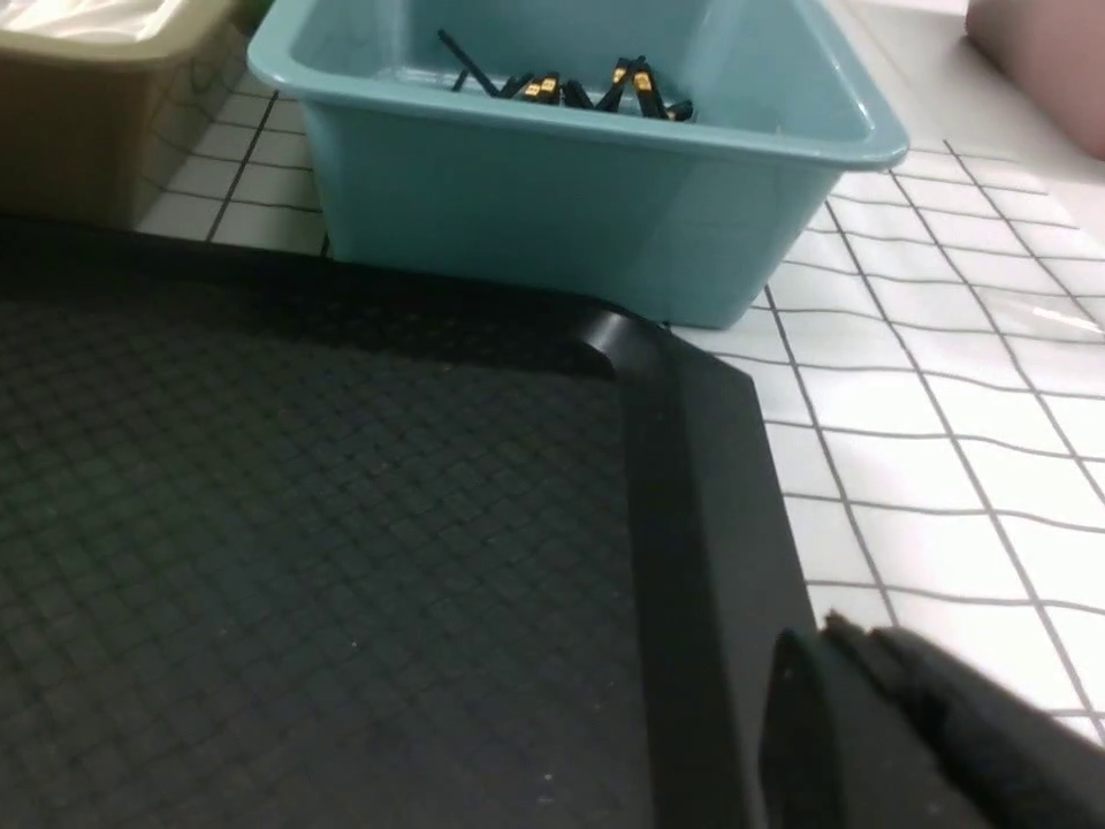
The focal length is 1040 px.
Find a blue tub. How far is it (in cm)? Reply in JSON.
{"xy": [571, 196], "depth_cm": 38.1}
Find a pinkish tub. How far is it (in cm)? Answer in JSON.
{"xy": [1077, 69], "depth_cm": 63.0}
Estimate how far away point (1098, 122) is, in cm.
60.9
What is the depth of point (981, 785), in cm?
8.4
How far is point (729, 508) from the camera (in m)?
0.31
